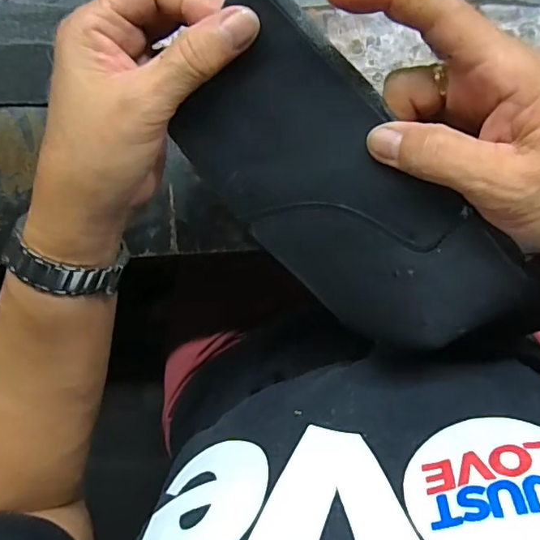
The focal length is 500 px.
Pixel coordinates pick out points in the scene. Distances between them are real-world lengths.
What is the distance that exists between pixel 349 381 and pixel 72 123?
0.609 feet

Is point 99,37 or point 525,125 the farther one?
point 99,37

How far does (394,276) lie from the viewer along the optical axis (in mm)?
231

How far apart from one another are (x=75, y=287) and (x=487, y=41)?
0.211 m

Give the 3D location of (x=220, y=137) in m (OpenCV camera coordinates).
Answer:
(-0.023, -0.064, 0.233)

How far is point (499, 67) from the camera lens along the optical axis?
0.592 ft

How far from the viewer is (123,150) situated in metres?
0.209

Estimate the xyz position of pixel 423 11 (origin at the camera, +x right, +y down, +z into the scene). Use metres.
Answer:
(0.057, -0.096, 0.177)

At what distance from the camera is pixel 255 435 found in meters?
0.247

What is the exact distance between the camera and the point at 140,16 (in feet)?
0.708

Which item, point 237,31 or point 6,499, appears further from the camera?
point 6,499

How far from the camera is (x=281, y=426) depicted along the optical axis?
247 mm

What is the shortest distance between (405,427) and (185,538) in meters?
0.107

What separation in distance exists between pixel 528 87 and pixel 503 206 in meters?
0.045

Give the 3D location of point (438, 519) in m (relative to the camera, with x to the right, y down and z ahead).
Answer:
(0.067, 0.097, 0.206)

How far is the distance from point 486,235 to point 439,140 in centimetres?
4.9

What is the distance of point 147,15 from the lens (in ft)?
0.708

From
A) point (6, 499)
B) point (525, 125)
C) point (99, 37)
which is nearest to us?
point (525, 125)

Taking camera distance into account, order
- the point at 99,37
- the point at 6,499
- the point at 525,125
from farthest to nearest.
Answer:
the point at 6,499
the point at 99,37
the point at 525,125

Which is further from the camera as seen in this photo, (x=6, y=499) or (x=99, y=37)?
(x=6, y=499)

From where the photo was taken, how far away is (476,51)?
180mm

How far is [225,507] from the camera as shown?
0.699 ft

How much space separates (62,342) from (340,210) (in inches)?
6.12
